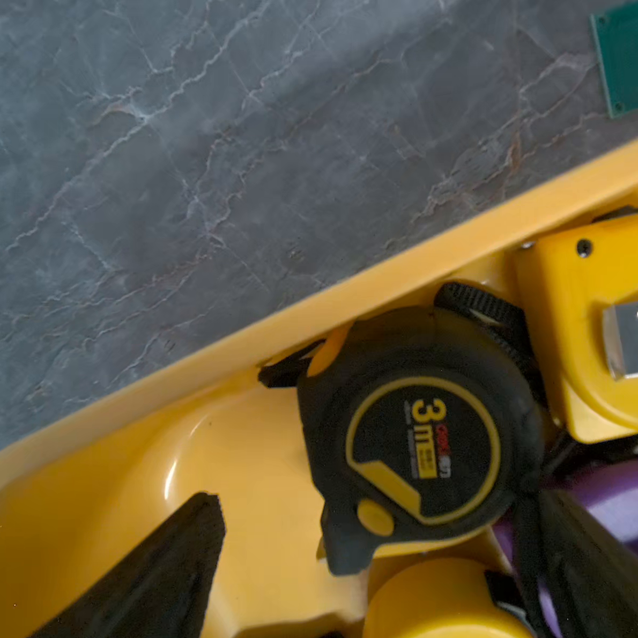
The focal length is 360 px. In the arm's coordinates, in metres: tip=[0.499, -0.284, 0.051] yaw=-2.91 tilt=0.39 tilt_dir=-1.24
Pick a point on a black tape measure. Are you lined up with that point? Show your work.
Black tape measure: pixel (422, 425)
Going straight down, the gripper lands at: (370, 511)
Gap right in the picture ≈ 0.013 m
Gap up in the picture ≈ 0.025 m
Picture right, in the arm's axes = (cos(yaw), sin(yaw)) = (cos(-2.91), sin(-2.91)) = (-0.973, -0.230)
Picture up, in the arm's axes = (-sin(yaw), cos(yaw)) = (0.230, -0.973)
Move = gap right × picture right + gap up × picture up = 0.013 × (-0.973, -0.230) + 0.025 × (0.230, -0.973) = (-0.007, -0.027) m
Goal = tip + move = (0.499, -0.284) + (-0.007, -0.027) = (0.492, -0.311) m
Length of the move = √((-0.007)² + (-0.027)²) = 0.028 m
Lined up (within 0.02 m)? 0.028 ≥ 0.02, so no
